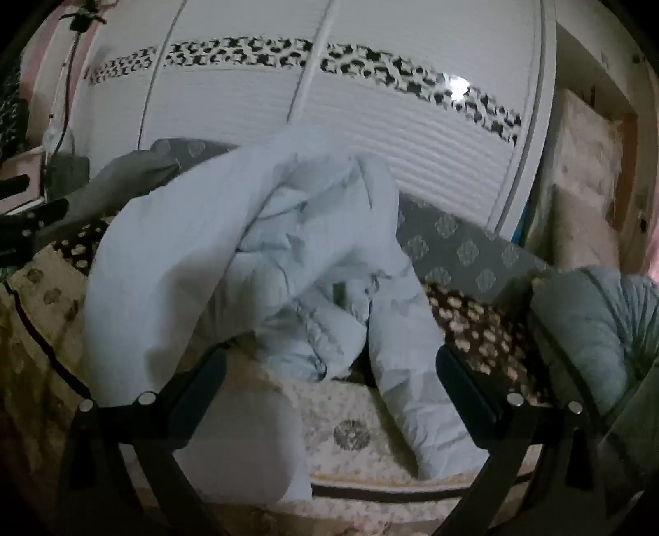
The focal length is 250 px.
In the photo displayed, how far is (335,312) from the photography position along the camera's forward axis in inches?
10.75

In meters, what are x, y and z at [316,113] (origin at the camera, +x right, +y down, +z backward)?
(-0.052, -0.622, -0.866)

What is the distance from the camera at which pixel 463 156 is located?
85.0cm

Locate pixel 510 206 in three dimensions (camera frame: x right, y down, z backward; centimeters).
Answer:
(80.1, -27.8, -87.9)

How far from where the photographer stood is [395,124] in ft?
2.774

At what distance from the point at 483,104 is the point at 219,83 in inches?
46.02

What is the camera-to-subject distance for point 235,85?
33.37 inches

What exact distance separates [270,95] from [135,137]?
83.6 centimetres

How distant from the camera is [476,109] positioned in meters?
0.755

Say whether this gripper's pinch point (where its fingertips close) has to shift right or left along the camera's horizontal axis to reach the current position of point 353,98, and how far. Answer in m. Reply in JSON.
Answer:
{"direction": "right", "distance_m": 0.095}

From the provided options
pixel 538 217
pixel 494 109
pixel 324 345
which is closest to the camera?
pixel 324 345

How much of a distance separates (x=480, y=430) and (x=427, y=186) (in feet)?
3.316

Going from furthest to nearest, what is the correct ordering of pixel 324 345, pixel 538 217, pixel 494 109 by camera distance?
pixel 538 217 > pixel 494 109 > pixel 324 345

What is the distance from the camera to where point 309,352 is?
0.799ft

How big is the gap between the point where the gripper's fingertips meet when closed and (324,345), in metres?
0.126

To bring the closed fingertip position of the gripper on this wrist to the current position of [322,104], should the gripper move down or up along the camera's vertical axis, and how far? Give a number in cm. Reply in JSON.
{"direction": "up", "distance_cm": 69.2}

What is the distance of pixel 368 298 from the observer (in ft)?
1.012

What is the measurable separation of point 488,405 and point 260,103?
3.820 feet

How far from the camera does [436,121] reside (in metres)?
0.813

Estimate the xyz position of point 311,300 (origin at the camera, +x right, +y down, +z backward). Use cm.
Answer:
(-1.9, 3.5, -28.0)

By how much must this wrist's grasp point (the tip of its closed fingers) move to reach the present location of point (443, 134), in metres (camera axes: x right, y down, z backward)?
(0.458, -0.578, -0.700)

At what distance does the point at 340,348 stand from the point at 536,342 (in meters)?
0.673

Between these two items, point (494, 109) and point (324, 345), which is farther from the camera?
point (494, 109)

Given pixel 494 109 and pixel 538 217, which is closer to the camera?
pixel 494 109

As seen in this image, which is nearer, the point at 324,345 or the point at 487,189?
the point at 324,345

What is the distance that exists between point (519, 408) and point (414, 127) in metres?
1.028

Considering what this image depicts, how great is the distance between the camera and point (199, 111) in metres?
0.901
